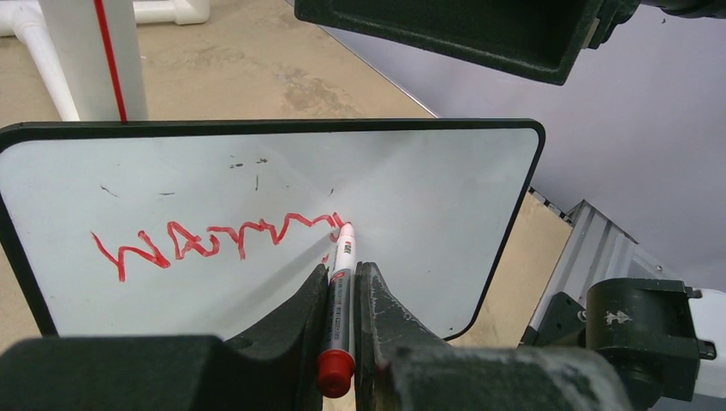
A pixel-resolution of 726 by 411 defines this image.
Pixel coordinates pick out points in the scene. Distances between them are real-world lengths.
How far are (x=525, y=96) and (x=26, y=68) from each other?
616 mm

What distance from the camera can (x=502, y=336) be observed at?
0.392 metres

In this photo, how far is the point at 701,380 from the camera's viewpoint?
0.841 ft

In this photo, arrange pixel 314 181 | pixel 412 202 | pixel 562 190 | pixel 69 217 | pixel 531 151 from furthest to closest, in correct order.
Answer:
pixel 562 190 → pixel 531 151 → pixel 412 202 → pixel 314 181 → pixel 69 217

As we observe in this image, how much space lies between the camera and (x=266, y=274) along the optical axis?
0.212 metres

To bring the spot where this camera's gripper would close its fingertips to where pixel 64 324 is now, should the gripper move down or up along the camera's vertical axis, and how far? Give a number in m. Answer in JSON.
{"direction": "down", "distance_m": 0.031}

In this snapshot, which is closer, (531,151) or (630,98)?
(531,151)

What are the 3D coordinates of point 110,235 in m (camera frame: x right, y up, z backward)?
(-0.115, -0.012, -0.162)

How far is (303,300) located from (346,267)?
35 millimetres

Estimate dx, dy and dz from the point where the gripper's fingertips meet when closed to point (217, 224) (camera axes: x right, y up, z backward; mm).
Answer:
(-67, 16, -35)

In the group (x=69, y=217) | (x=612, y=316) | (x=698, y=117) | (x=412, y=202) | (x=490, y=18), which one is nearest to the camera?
(x=490, y=18)

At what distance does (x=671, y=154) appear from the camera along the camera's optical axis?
46.8cm

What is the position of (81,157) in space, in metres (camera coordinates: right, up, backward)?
(-0.112, 0.020, -0.142)

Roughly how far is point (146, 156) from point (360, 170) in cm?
10.2

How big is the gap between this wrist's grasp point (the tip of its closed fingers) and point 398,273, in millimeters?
121

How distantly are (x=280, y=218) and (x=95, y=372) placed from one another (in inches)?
6.54

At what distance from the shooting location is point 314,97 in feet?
1.701

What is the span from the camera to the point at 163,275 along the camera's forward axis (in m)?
0.183

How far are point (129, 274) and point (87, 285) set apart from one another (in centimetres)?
1.7

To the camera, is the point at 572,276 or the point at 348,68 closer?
the point at 572,276

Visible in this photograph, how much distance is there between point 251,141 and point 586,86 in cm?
48.6

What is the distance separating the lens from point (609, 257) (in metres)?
0.517

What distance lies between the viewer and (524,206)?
530 millimetres

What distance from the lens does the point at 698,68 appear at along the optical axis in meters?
0.410

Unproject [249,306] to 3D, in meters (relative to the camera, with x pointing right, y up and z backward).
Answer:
(-0.071, -0.058, -0.219)

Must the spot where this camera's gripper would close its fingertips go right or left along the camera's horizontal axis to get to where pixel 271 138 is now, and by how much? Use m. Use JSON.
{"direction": "left", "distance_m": 0.038}

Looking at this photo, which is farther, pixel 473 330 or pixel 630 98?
pixel 630 98
